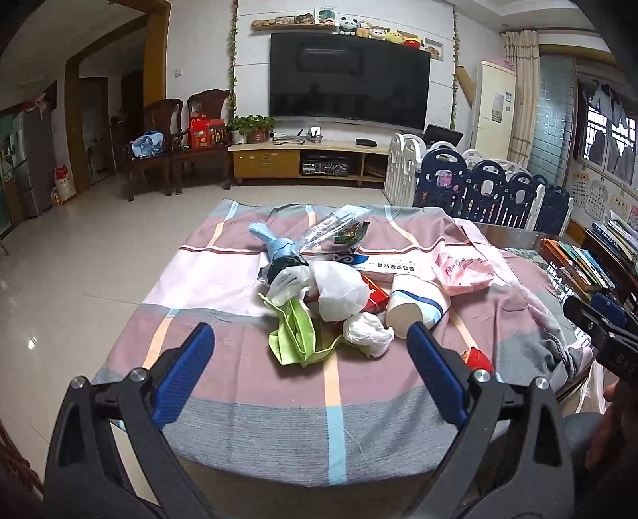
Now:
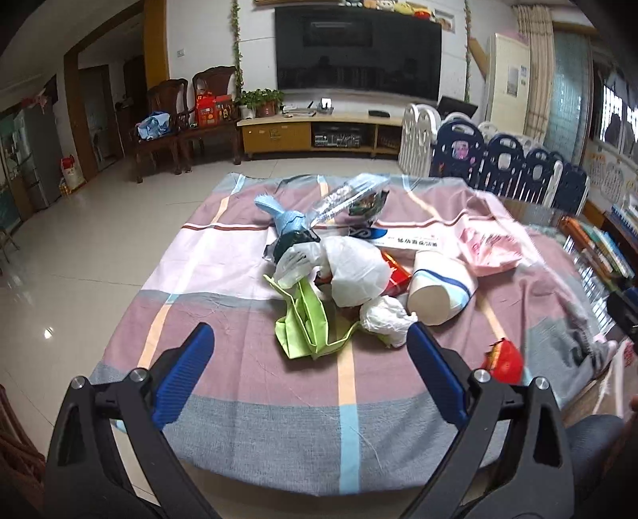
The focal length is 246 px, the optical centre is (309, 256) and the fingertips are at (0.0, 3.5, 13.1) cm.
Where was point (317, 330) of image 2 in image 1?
[306, 340]
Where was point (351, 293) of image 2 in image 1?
[335, 309]
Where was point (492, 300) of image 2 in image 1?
[464, 317]
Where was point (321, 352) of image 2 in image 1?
[309, 360]
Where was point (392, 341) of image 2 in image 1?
[372, 352]
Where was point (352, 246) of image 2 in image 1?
[337, 270]
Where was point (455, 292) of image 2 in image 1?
[428, 309]
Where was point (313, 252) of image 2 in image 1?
[303, 274]
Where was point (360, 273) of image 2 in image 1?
[343, 292]
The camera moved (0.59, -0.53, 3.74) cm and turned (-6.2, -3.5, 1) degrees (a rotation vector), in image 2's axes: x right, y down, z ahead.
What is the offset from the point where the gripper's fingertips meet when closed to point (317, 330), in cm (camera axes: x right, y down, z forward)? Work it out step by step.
Match in image 1: (306, 340)
Lens distortion: too large to triangulate
Estimated depth ≈ 19.9 cm
Right of the camera = (x - centre x) × depth / focal length = (317 - 309) × 19.9 / 246 = 0.6 cm
Down from the camera = (y - centre y) × depth / focal length = (330 - 256) × 19.9 / 246 = 6.0 cm
Offset = (right, down, depth) - fingertips = (0.6, 6.0, 19.9) - (0.0, 3.5, 13.1) = (0.6, 2.5, 6.8) cm
Would closing now pinch that exact spot? no
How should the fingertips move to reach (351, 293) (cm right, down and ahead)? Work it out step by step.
Match in image 1: (335, 309)
Lens distortion: too large to triangulate
Estimated depth ≈ 20.6 cm
Right of the camera = (x - centre x) × depth / focal length = (351 - 309) × 20.6 / 246 = 3.5 cm
Down from the camera = (y - centre y) × depth / focal length = (293 - 256) × 20.6 / 246 = 3.1 cm
Offset = (right, down, depth) - fingertips = (3.5, 3.1, 20.6) - (0.0, 3.5, 13.1) = (3.5, -0.4, 7.5) cm
Would closing now pinch that exact spot? no
